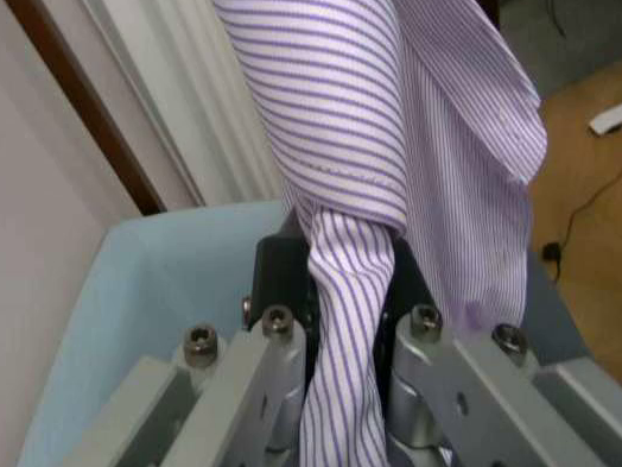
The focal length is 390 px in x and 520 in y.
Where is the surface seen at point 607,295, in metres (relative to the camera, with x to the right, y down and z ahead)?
(0.779, 0.122, 1.059)

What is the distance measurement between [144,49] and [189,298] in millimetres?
534

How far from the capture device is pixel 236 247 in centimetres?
68.2

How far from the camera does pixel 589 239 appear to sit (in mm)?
1155

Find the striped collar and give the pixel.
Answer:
(344, 185)

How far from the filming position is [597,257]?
112.0 centimetres

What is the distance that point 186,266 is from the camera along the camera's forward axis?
0.68m

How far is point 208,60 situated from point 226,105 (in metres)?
0.10

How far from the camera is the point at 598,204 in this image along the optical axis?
120.1cm

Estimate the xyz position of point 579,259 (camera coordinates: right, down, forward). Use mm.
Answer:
(760, 56, 1134)

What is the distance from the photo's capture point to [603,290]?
42.12 inches

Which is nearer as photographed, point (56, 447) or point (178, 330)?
point (56, 447)

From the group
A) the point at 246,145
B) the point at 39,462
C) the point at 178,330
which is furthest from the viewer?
the point at 246,145

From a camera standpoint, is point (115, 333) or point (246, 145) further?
point (246, 145)

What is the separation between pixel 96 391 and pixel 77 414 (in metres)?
0.03

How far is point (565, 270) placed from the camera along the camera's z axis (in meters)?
1.13

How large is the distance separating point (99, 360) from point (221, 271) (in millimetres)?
229

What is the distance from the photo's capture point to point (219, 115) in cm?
105.9
